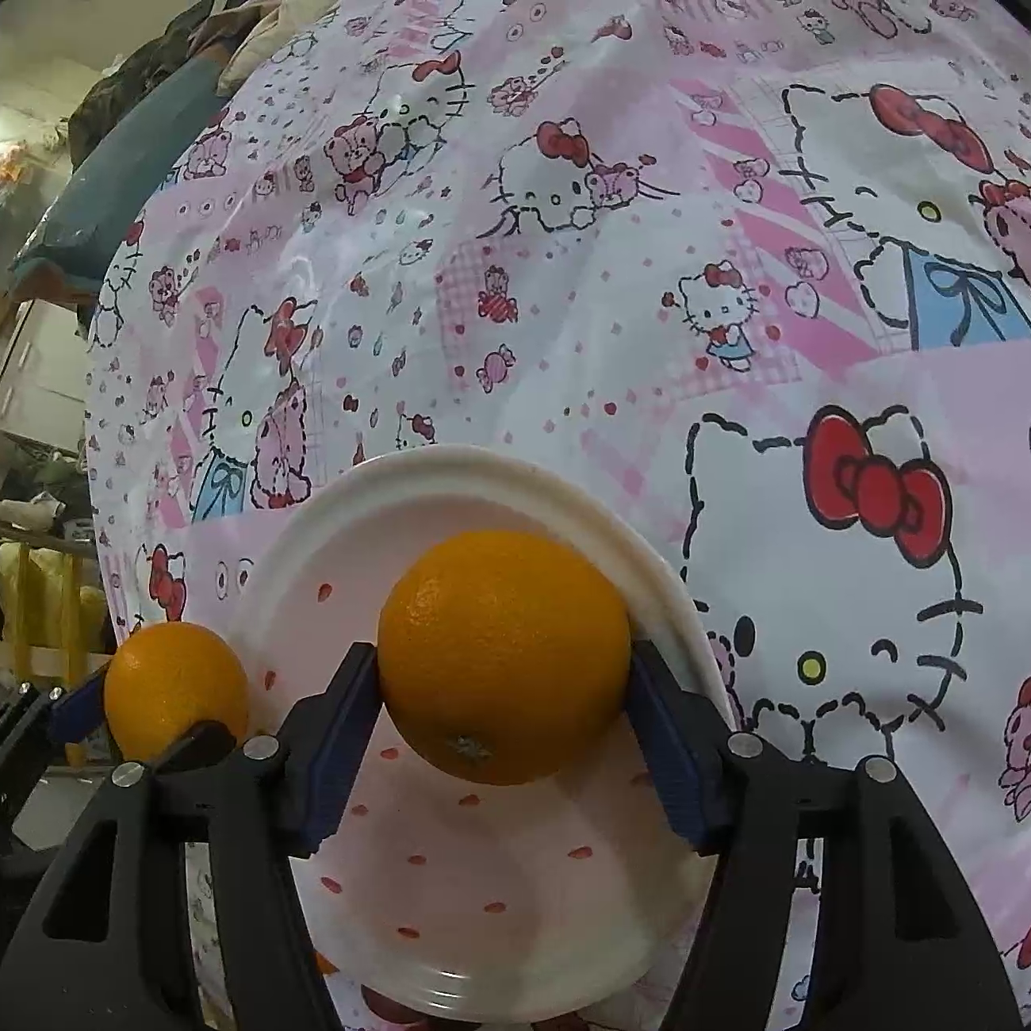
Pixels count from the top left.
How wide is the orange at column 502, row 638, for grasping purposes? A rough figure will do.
~0.06 m

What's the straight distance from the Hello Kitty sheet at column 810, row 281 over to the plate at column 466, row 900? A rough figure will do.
~0.23 m

